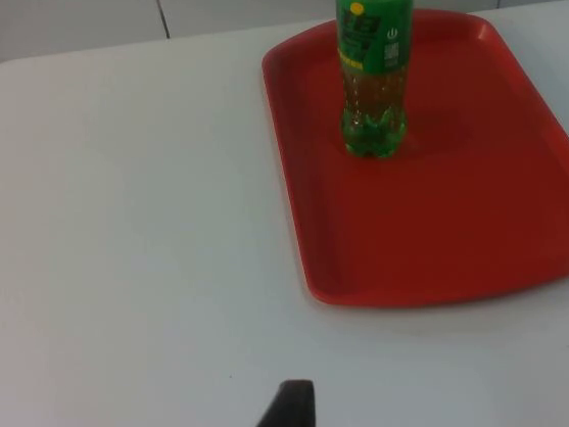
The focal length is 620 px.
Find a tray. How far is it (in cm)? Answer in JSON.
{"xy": [460, 239], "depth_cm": 50.9}
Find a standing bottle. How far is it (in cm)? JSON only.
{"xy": [374, 85], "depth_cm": 51.4}
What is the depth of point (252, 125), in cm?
61.9
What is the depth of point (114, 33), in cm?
71.0
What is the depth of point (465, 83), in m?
0.642
